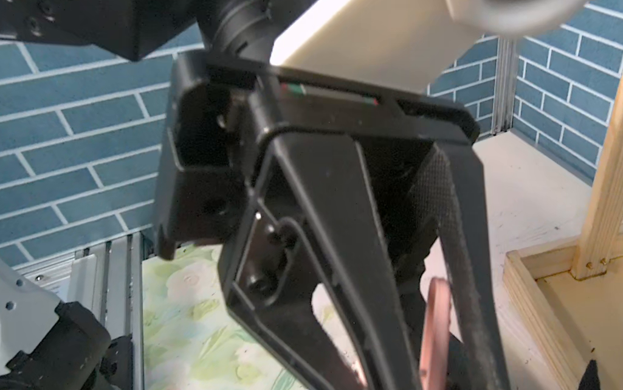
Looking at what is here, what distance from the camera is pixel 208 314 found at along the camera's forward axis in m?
0.583

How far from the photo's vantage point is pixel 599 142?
61.0 cm

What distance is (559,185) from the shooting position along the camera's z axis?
633mm

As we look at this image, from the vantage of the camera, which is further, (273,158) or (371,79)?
(371,79)

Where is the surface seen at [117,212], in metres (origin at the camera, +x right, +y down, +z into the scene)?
(-0.278, 0.024, 0.716)

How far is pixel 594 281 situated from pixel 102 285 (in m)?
0.678

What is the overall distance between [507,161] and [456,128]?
0.667 metres

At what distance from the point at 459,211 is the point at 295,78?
5.5 centimetres

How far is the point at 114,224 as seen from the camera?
2.380 ft

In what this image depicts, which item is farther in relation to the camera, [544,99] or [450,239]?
[544,99]

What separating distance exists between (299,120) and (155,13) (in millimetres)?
109

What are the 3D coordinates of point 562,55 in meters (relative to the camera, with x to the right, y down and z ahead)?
(0.438, -0.230, 0.635)

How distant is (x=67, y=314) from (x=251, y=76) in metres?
0.376

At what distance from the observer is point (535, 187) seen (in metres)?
0.638

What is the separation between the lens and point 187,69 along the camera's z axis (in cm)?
10.5

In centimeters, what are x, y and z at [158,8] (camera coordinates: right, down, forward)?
(-5.6, -6.8, 18.0)

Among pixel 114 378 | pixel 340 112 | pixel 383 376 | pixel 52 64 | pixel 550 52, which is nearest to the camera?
pixel 383 376

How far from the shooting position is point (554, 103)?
2.239 ft

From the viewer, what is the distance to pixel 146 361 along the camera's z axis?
0.550 meters

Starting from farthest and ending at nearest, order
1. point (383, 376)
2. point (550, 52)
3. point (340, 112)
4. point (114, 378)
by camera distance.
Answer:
point (550, 52)
point (114, 378)
point (340, 112)
point (383, 376)

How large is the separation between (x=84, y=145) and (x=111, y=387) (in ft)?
1.028

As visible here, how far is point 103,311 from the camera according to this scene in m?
0.627

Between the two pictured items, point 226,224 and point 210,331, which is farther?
point 210,331
